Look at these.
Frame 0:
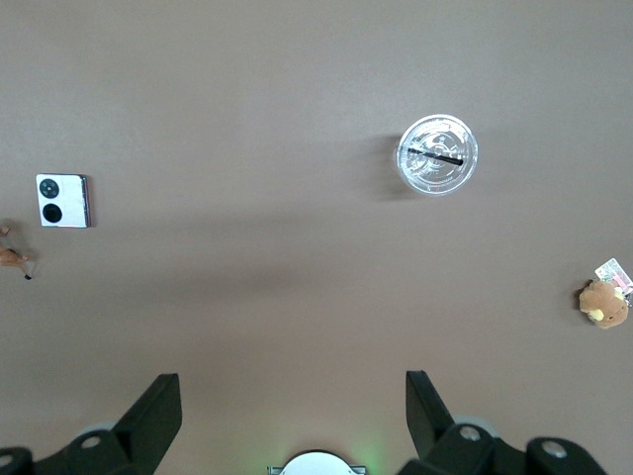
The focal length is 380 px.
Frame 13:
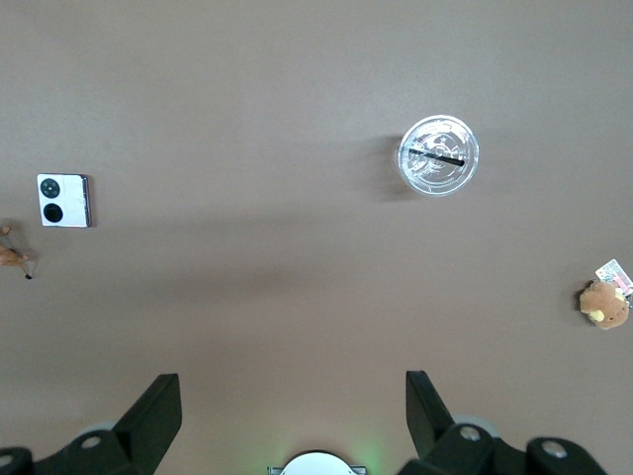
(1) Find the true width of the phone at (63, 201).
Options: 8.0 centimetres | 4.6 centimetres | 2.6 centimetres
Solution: 8.0 centimetres
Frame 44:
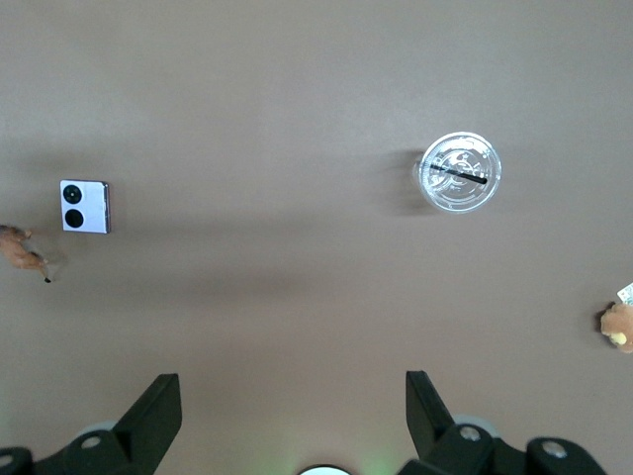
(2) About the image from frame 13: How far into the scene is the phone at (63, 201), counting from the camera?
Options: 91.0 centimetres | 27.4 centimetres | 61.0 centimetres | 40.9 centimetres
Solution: 61.0 centimetres
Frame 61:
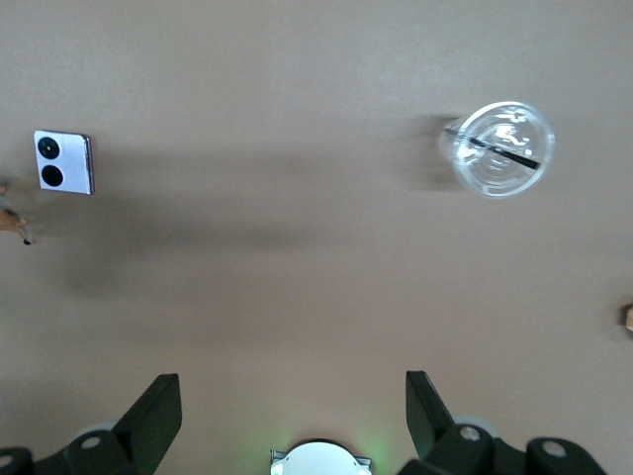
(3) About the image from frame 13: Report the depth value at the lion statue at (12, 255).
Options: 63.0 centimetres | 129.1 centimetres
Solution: 63.0 centimetres
